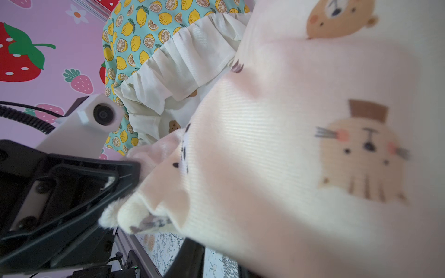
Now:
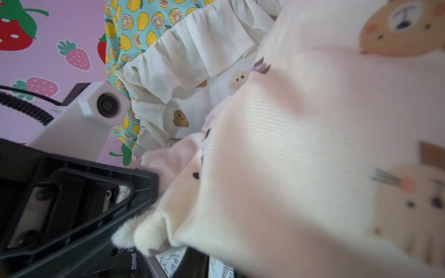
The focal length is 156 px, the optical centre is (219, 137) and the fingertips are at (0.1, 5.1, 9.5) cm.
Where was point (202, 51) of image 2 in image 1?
[190, 64]
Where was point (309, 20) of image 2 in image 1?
[267, 20]
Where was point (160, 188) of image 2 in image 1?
[142, 174]
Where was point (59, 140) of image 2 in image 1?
[60, 145]
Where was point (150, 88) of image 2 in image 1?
[145, 102]
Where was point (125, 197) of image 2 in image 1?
[110, 184]
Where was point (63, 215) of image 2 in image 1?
[58, 206]
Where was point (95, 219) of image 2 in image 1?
[84, 203]
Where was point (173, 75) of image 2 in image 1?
[164, 87]
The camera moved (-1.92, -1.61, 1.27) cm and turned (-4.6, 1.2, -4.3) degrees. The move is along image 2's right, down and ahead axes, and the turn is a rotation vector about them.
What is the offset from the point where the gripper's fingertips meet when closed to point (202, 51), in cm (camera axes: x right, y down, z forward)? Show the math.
Same point in image 1: (190, 64)
Lens distortion: small, but non-square pixels can throw off triangulation
Depth ~ 22.8 cm
Right of the camera ~ -2.5 cm
Down from the camera ~ -11.7 cm
Offset = (right, down, depth) - fingertips = (-2.5, -11.7, 22.8) - (0.1, 5.1, 9.5) = (-2.6, -16.8, 13.3) cm
Between the fingers? no
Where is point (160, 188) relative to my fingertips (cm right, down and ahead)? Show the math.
Same point in image 1: (142, 174)
Lens distortion: small
Without the rotation = (142, 174) rotated by (4.6, -1.2, 4.3) degrees = (137, 155)
Shift in y = 155 - 188 = -33 px
Pixels from centre = 155 - 137 = 18 px
Depth = (focal length * move down - pixels from centre * move ahead) / shift = (156 * (-1.61) - 18 * 1.27) / (-33) = (-251.16 - 22.86) / (-33) = -274.02 / (-33) = 8.3 cm
Right of the camera ~ -3.1 cm
Down from the camera ~ 2.5 cm
Offset = (right, down, depth) - fingertips = (-3.1, 2.5, 8.3) - (0.1, 5.1, 9.5) = (-3.2, -2.6, -1.2) cm
Between the fingers? no
